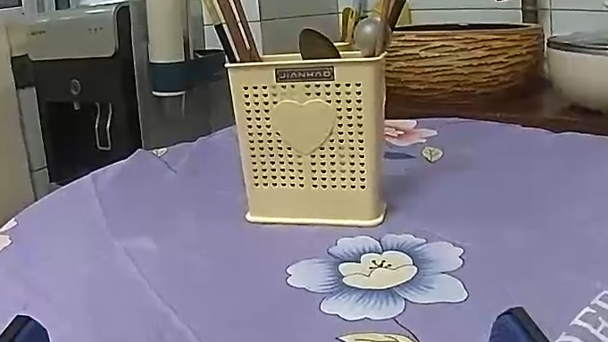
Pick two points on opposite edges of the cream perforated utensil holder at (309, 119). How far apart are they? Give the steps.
Actual span ≈ 13.4 cm
Opposite edges: (238, 141), (383, 140)
Span in the image = √((383 - 238)² + (141 - 140)²) = 145 px
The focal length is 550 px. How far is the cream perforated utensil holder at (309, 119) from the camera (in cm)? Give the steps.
Depth = focal length · actual span / span in the image = 550 · 13.4 / 145 = 50.8 cm
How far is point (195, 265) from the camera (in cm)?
45.2
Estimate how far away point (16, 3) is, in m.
1.24
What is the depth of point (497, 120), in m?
0.91
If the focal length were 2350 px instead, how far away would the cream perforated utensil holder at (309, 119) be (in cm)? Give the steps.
Depth = focal length · actual span / span in the image = 2350 · 13.4 / 145 = 217.2 cm
